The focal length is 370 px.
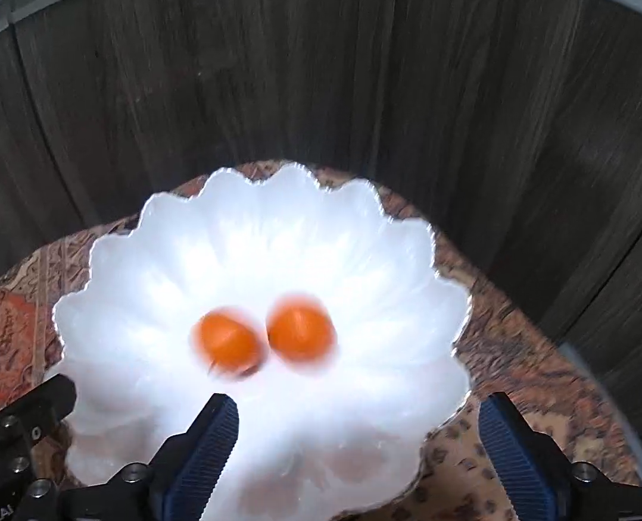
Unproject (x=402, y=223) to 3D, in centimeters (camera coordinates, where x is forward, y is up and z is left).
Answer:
(26.7, 2.8, -6.0)

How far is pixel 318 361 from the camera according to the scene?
258mm

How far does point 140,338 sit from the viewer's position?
0.262 meters

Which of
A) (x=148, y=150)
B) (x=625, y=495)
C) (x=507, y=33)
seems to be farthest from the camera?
(x=148, y=150)

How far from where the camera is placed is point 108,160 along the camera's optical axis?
1.275ft

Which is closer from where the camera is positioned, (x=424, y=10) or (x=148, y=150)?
(x=424, y=10)

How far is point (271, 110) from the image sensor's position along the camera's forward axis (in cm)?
44.6

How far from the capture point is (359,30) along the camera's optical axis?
408mm

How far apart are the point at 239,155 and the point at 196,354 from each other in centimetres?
29.7

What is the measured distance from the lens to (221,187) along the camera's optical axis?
1.012ft

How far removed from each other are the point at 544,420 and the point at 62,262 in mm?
487

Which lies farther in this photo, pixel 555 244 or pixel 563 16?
pixel 555 244

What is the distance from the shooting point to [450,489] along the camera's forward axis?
189mm

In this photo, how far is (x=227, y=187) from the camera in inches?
12.17

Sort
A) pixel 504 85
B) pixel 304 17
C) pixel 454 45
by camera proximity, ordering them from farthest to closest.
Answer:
pixel 304 17
pixel 454 45
pixel 504 85

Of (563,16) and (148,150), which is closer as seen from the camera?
(563,16)

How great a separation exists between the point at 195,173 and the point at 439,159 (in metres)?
0.310

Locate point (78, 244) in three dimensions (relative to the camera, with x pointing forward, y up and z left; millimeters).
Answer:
(360, 25, 282)

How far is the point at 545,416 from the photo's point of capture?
21.8 centimetres

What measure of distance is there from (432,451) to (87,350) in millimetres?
252

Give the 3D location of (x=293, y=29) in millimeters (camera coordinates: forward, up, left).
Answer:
(377, 277, 39)

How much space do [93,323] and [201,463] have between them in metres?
0.212

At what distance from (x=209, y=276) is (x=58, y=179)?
0.271 metres
